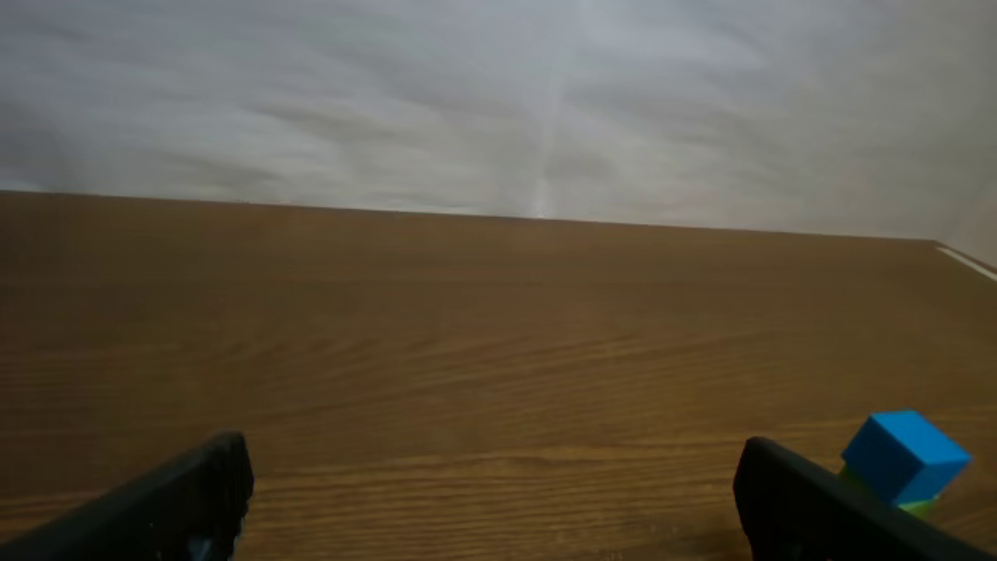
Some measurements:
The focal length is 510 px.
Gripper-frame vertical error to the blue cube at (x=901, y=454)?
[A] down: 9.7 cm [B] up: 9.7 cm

A

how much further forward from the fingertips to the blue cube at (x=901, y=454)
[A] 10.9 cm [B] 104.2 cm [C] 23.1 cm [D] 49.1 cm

A

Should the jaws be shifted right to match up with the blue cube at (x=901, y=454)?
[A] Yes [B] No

A

